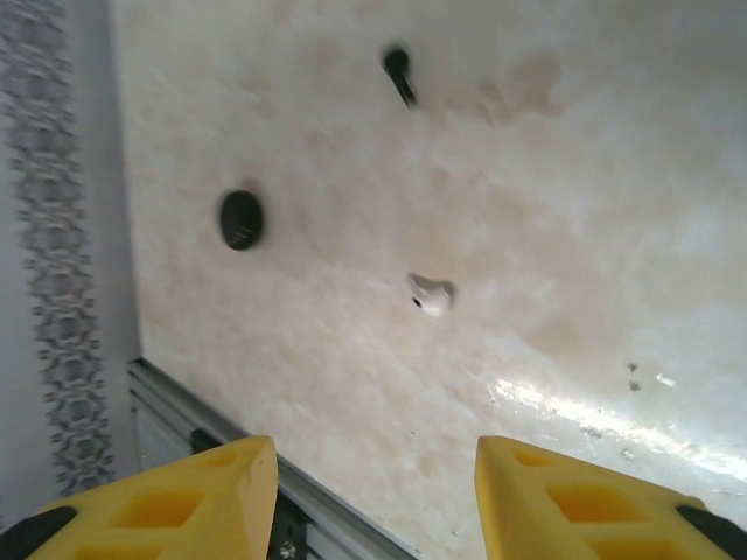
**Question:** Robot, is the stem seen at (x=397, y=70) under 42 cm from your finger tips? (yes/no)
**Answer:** yes

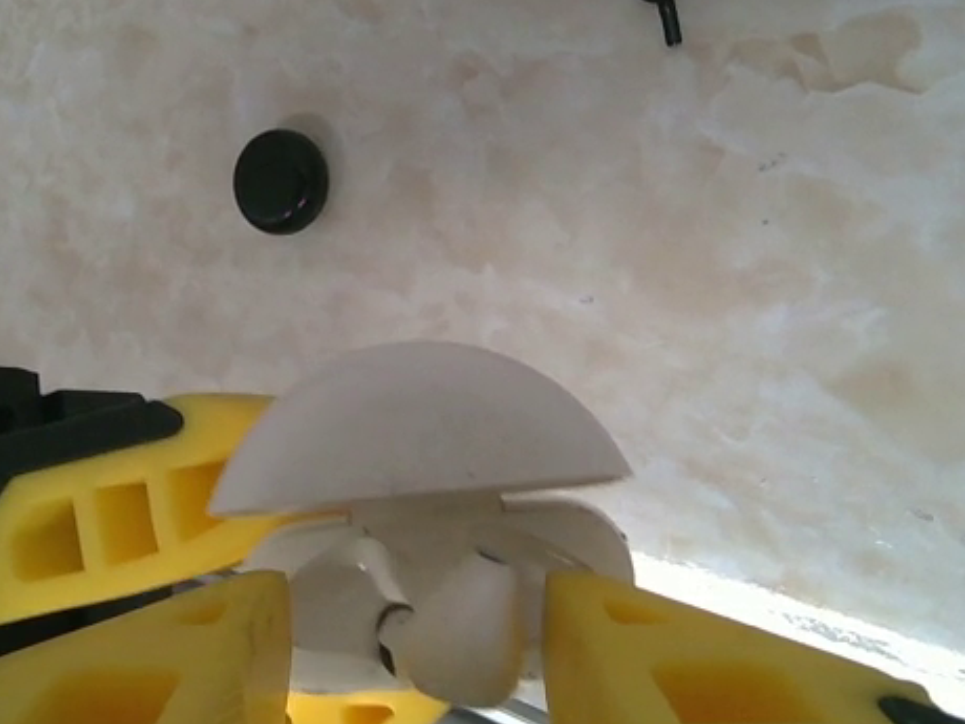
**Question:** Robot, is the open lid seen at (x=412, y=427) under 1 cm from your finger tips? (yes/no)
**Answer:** no

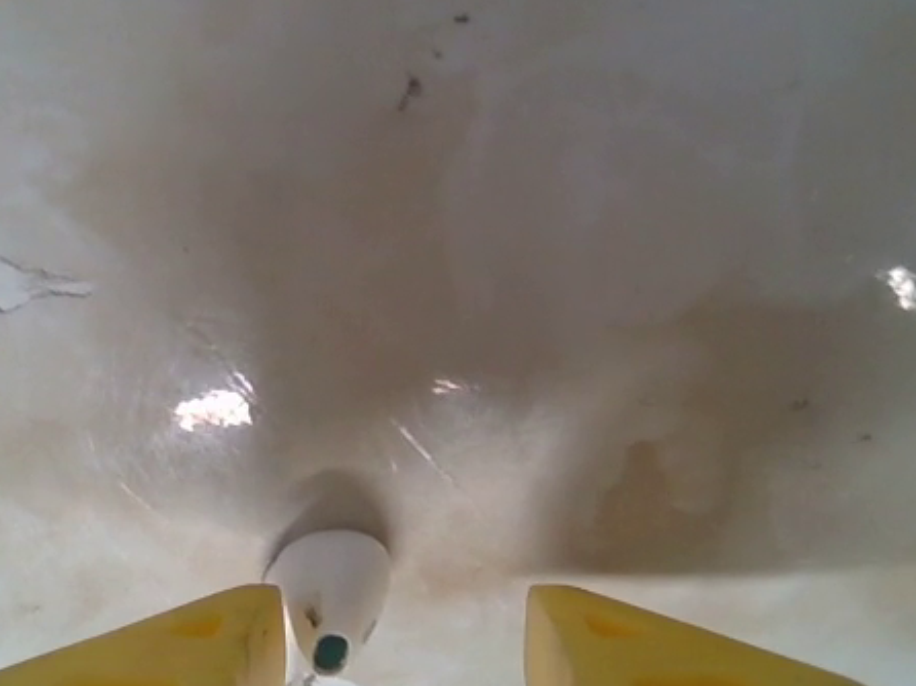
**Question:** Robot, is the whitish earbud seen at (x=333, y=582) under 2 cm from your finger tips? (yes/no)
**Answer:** yes

